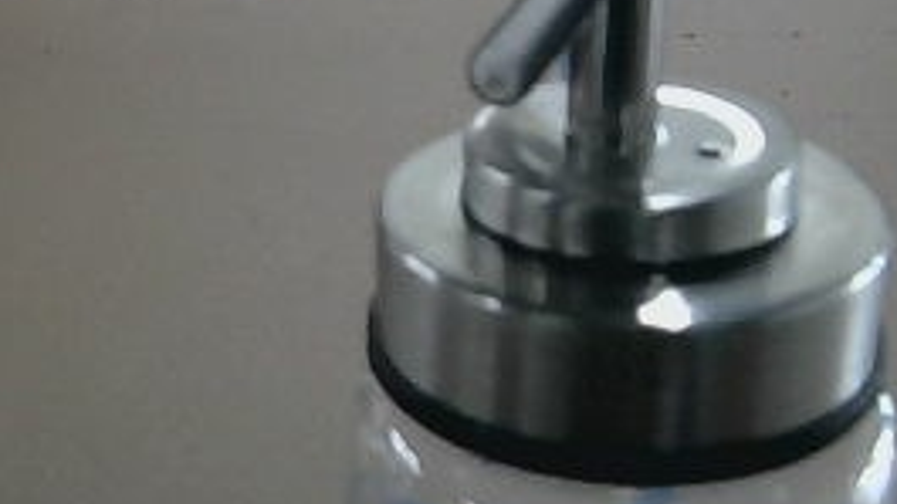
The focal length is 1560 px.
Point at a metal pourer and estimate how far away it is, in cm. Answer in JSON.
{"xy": [631, 279], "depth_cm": 14.1}
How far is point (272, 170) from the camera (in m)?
0.543
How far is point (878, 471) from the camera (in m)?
0.157
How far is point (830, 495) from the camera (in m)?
0.149
